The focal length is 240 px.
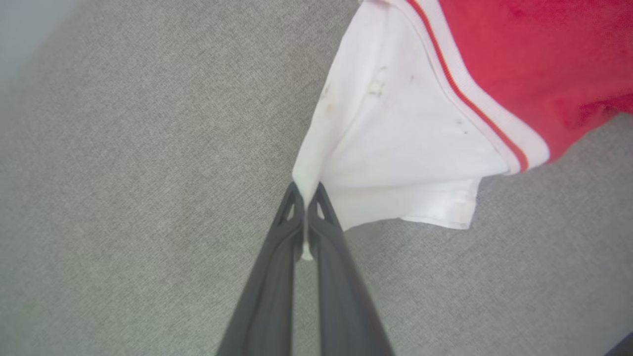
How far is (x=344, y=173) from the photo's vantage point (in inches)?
5.12

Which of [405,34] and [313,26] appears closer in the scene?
[405,34]

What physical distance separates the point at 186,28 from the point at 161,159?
98 mm

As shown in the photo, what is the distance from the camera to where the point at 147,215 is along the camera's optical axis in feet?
0.56

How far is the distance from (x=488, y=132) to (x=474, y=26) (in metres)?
0.07

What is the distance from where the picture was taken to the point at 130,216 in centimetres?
17.1

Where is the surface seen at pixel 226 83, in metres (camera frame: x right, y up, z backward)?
(-0.062, 0.061, -0.167)

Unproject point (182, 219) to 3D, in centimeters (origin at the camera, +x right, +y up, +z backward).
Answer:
(-9.2, -3.5, -16.6)

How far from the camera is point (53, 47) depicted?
198 mm

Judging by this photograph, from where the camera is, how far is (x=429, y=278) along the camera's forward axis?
15.3 cm

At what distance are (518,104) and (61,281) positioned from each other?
0.35 metres

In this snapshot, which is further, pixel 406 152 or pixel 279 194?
pixel 279 194

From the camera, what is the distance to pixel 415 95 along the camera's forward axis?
136mm

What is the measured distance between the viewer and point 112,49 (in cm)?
18.4

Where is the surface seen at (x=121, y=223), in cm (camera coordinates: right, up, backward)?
(-14.2, -3.9, -17.2)

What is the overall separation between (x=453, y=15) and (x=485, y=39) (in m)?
0.02

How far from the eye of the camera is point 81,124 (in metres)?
0.18

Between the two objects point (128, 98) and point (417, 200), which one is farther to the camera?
point (128, 98)

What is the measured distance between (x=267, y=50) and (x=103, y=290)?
0.701 ft

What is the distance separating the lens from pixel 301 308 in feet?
0.52

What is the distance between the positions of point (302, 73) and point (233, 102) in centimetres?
5.1
